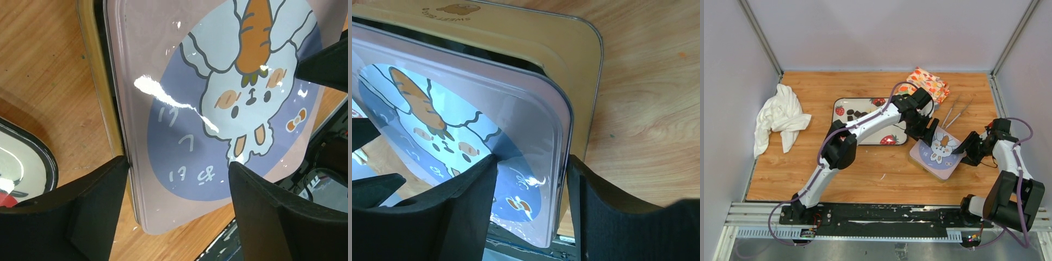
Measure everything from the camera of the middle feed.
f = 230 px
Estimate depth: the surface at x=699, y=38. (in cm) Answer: Estimated at 10.8 cm.
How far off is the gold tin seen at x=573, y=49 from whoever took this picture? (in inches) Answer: I'd estimate 4.8 in.
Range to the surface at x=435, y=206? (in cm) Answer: That's 7.1 cm.
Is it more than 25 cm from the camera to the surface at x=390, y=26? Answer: No.
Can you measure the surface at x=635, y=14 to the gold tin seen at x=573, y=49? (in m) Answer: ~0.036 m
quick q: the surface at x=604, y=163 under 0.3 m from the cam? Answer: Yes.
